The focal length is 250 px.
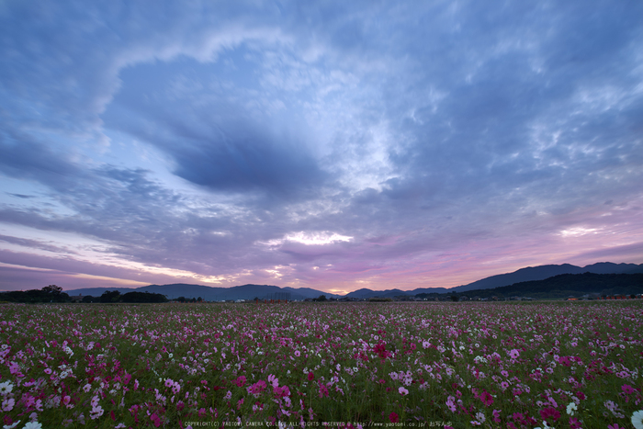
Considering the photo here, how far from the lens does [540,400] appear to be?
4.69 metres

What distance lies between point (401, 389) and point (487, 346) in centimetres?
706

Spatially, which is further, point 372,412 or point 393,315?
point 393,315

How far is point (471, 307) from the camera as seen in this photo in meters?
26.3

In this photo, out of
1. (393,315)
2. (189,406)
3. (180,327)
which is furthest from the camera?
(393,315)

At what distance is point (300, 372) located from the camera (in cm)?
609

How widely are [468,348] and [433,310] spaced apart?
48.0ft

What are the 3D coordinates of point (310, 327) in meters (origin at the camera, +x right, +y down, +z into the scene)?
(-0.52, 5.12, 11.41)

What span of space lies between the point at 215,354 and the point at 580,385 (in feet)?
27.1

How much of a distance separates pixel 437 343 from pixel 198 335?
871 cm

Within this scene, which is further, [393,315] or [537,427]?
[393,315]

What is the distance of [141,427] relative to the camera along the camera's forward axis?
348cm

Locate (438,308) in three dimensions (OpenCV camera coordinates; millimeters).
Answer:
(11386, 9109, 24484)

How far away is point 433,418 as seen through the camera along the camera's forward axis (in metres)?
4.16

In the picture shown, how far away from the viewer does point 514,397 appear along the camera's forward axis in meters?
4.69

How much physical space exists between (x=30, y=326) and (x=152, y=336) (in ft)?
21.8

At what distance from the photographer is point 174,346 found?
777 cm

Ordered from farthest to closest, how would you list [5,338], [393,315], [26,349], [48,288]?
[48,288]
[393,315]
[5,338]
[26,349]

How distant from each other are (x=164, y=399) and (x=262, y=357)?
2.98m

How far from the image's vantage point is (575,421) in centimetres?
346

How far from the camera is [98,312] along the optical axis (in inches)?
645

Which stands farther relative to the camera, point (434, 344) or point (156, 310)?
point (156, 310)

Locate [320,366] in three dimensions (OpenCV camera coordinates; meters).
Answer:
(-0.03, 3.77, 6.23)
